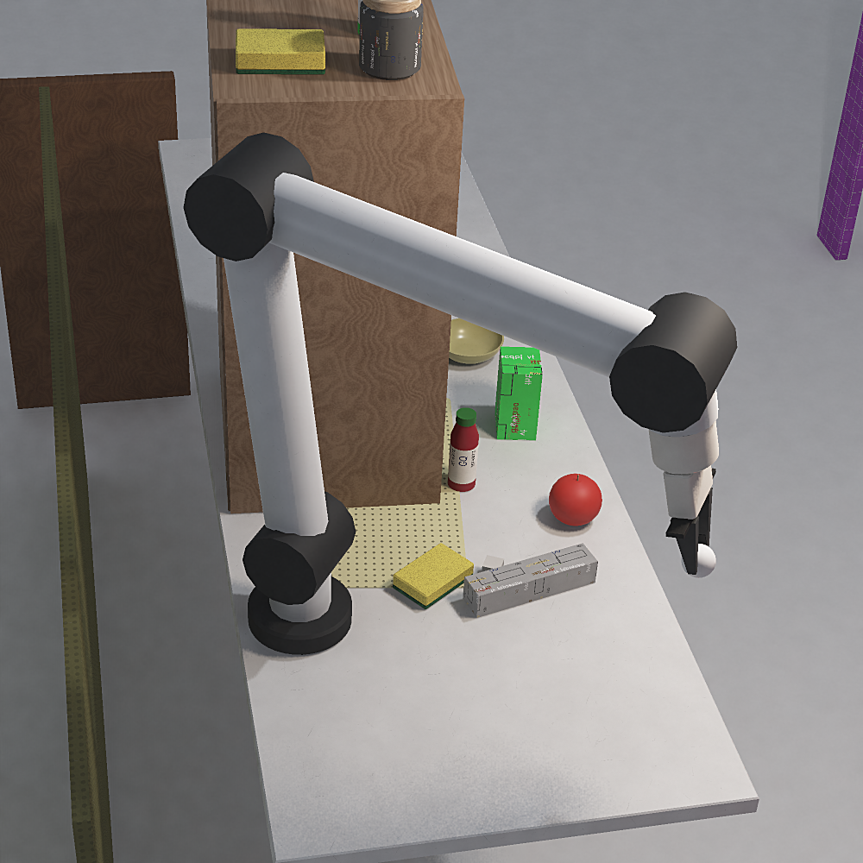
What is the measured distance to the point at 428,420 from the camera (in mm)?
2443

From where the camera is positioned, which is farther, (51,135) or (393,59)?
(51,135)

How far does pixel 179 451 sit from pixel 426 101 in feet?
6.528

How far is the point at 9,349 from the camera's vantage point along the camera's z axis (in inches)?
169.10

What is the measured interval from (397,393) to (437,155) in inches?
14.75

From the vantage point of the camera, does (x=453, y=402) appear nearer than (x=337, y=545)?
No

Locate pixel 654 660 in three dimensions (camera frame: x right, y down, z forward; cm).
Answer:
(30.0, 30.8, 229.2)

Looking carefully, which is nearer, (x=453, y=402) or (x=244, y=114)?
(x=244, y=114)

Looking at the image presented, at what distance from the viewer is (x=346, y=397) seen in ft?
7.873

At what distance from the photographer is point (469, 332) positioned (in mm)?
2891

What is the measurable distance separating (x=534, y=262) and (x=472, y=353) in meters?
1.931

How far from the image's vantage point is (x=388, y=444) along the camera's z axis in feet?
8.068

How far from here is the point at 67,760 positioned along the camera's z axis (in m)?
3.210

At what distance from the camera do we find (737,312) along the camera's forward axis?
4584mm

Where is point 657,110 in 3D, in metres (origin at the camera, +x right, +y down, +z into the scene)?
(0.736, -1.045, 5.553)

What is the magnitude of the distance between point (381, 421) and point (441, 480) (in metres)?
0.145

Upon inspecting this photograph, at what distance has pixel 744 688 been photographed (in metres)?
3.443
